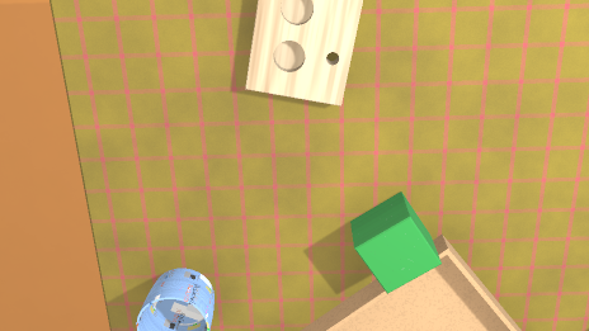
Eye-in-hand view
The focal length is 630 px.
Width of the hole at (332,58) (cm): 0.8 cm
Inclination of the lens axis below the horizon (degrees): 69 degrees
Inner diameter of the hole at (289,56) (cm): 2.1 cm
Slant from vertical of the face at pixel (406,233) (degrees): 90 degrees
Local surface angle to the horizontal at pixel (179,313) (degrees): 0 degrees
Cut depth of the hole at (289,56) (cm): 0.8 cm
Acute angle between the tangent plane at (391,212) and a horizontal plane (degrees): 90 degrees
